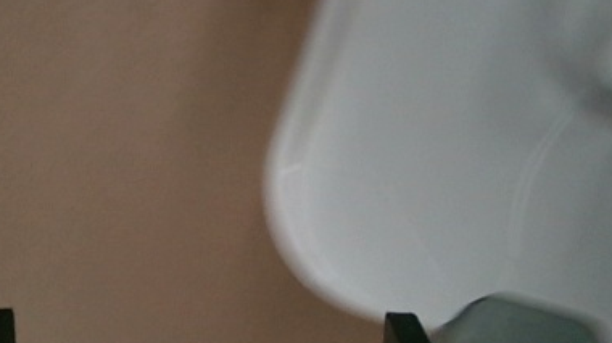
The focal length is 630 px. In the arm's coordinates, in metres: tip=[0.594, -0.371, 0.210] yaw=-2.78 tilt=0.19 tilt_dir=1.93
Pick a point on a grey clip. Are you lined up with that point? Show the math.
Grey clip: at (535, 334)
Where the gripper would land: (213, 208)
Error right in the picture ≈ 0.123 m
Error up in the picture ≈ -0.055 m
Picture right, in the arm's axes = (cos(yaw), sin(yaw)) = (cos(-2.78), sin(-2.78)) = (-0.935, -0.354)
Picture up, in the arm's axes = (-sin(yaw), cos(yaw)) = (0.354, -0.935)
Move = error right × picture right + error up × picture up = 0.123 × (-0.935, -0.354) + (-0.055) × (0.354, -0.935) = (-0.134, 0.008) m
Goal = tip + move = (0.594, -0.371) + (-0.134, 0.008) = (0.460, -0.363) m
Distance to move = √((-0.134)² + 0.008²) = 0.134 m
Lined up (within 0.02 m)? 0.134 ≥ 0.02, so no
